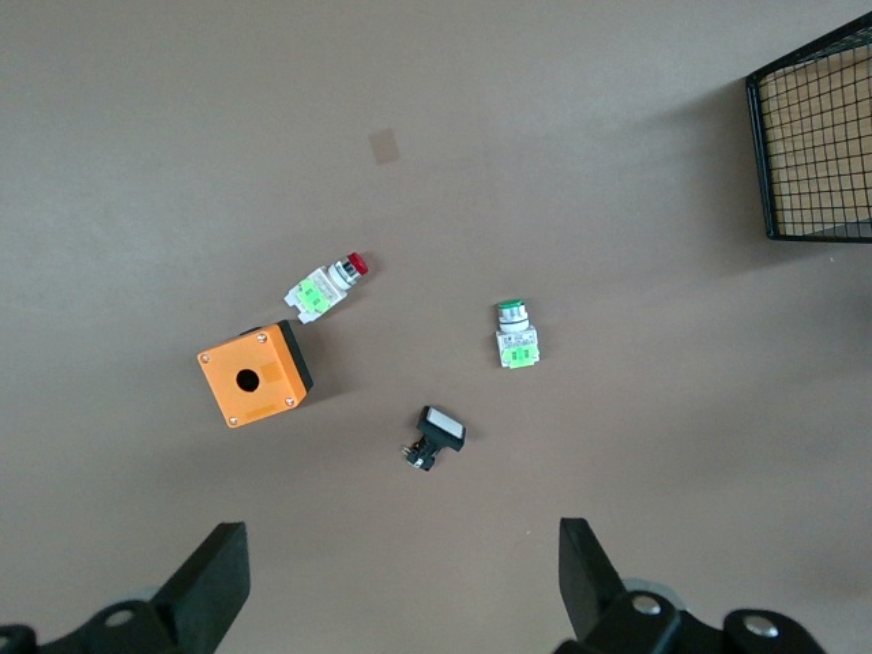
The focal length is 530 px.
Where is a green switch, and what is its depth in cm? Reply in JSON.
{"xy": [517, 335], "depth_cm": 51.0}
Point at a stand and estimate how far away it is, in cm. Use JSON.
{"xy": [818, 151], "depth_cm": 47.1}
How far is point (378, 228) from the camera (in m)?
0.52
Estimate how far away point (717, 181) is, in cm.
50.5
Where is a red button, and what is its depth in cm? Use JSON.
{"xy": [326, 284], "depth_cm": 50.0}
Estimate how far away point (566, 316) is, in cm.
53.2
